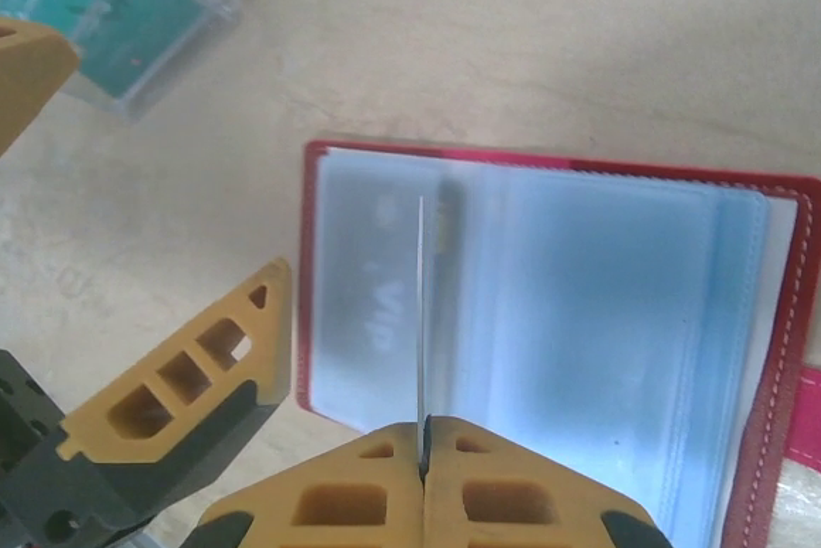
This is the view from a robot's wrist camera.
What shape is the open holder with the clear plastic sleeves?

Rectangular with rounded corners

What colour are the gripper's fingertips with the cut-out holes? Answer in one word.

Orange

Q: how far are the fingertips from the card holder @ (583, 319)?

6.8 centimeters.

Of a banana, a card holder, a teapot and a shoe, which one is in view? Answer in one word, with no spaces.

Cardholder

